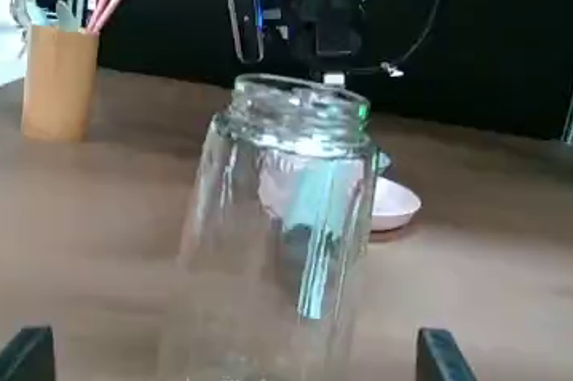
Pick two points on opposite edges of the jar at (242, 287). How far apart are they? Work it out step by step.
True size ≈ 7.8 cm
Edges: (176, 275), (355, 309)
Size in pixels = sqrt((355 - 176)^2 + (309 - 275)^2) = 182 px
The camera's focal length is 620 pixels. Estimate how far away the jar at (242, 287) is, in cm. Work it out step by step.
Distance from the camera = focal length * true size / size in pixels = 620 * 7.8 / 182 = 26.6 cm
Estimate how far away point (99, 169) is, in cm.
64.9
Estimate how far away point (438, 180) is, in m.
0.85
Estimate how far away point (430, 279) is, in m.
0.51
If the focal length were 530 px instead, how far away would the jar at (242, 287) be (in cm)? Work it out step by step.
Distance from the camera = focal length * true size / size in pixels = 530 * 7.8 / 182 = 22.7 cm
